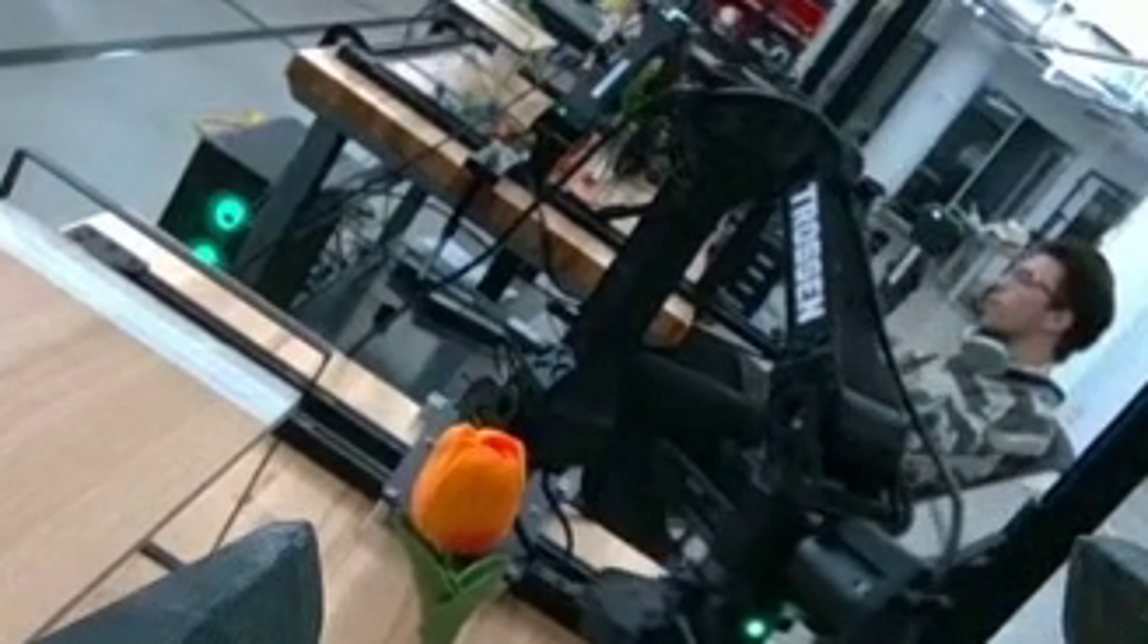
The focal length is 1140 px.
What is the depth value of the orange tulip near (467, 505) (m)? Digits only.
0.384
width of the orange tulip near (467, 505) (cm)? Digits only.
3.5
